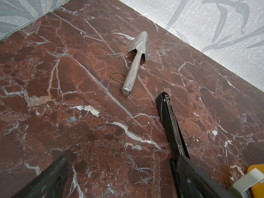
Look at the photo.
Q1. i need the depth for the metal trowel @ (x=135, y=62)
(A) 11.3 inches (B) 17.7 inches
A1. A

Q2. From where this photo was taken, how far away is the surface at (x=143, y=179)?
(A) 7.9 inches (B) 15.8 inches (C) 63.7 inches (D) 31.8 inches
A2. A

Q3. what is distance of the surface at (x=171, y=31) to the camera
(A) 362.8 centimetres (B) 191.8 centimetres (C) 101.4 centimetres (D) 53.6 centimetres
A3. D

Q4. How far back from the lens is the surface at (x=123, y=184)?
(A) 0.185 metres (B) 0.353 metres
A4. A

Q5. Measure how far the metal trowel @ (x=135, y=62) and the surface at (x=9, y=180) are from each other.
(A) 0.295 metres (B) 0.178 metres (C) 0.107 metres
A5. A

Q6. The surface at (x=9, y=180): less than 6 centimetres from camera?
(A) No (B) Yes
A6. A

